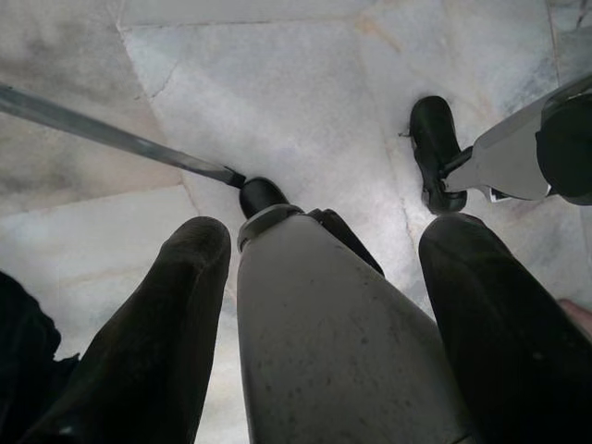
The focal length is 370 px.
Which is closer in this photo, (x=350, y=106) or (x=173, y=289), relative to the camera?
(x=173, y=289)

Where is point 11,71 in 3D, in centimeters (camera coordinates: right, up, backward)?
(-38.9, 20.6, -49.8)

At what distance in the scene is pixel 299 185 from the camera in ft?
1.920

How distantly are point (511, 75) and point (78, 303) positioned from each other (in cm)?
77.7

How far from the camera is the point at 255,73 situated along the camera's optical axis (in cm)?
54.0

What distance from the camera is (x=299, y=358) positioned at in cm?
9.6

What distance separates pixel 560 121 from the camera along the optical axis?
0.981ft

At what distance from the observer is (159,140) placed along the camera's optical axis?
546mm

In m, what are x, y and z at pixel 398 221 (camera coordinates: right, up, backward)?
(0.170, 0.003, -0.621)

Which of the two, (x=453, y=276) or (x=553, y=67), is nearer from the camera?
(x=453, y=276)

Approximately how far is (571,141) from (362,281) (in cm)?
27.5

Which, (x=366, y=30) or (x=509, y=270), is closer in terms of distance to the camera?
(x=509, y=270)

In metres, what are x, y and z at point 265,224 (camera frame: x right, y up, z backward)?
(-0.023, -0.001, -0.266)

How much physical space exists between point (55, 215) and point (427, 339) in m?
0.605

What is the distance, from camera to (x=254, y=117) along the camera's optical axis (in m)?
0.555

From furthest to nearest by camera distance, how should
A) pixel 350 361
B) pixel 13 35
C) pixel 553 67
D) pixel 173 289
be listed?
pixel 553 67
pixel 13 35
pixel 350 361
pixel 173 289

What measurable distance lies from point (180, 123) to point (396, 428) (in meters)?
0.543

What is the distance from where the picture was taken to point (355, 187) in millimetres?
598

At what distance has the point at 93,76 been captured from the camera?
0.513 meters

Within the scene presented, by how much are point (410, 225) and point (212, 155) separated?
0.342 meters

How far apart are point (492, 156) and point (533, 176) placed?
0.187 feet

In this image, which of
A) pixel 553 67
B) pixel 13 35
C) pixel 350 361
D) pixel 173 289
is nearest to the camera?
pixel 173 289

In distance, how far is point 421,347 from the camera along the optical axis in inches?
3.48
